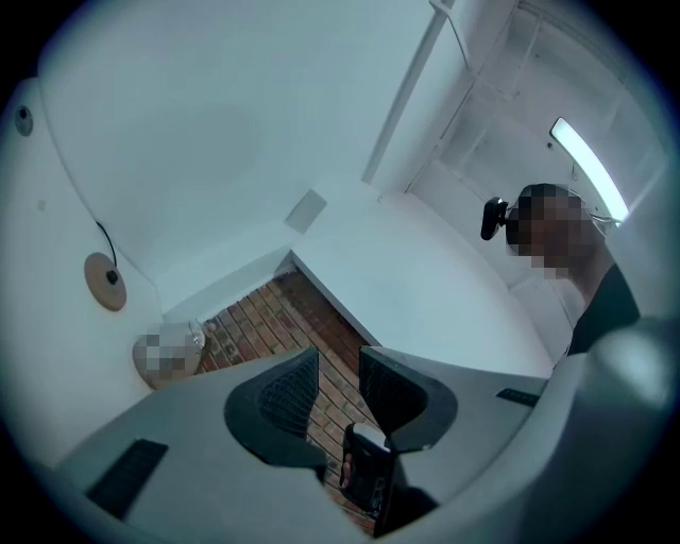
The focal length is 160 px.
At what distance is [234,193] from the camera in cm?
52.0

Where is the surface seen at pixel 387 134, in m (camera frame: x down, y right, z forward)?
(-0.835, 0.307, 0.793)

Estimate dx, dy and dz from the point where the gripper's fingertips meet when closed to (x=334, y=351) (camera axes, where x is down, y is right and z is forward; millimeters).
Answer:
(348, -25, 615)

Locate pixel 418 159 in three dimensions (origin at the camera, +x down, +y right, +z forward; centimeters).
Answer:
(-105.3, 77.4, 126.9)

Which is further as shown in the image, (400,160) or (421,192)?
(421,192)

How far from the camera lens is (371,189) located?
1035 millimetres

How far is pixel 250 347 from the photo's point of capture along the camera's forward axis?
0.62 meters

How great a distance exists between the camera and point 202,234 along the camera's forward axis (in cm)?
52.5

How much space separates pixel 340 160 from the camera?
0.79 metres

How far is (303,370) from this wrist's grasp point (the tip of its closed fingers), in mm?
38

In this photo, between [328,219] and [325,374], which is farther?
[328,219]

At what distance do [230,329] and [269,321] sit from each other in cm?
19.1

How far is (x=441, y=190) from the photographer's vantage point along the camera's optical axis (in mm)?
1470

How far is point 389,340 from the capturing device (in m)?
0.68

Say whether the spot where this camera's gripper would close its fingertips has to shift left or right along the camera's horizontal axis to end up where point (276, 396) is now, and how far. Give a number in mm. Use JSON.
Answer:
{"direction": "left", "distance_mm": 39}

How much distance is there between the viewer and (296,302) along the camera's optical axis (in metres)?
0.81

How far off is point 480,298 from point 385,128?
57.17 inches

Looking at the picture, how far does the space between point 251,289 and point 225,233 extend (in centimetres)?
30.8

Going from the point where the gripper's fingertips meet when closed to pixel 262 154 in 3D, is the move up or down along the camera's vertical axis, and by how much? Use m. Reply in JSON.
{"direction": "up", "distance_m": 0.479}

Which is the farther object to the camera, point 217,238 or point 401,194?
point 401,194

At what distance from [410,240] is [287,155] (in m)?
1.00

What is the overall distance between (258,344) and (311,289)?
39.4cm

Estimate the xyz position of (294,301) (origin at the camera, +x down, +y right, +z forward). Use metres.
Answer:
(0.170, -0.225, 0.813)

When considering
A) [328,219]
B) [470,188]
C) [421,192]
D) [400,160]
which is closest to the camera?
[328,219]

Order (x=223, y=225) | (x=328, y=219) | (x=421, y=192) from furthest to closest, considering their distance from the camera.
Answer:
(x=421, y=192) → (x=328, y=219) → (x=223, y=225)

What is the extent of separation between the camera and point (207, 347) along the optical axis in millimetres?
554

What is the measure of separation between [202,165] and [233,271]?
41.7 cm
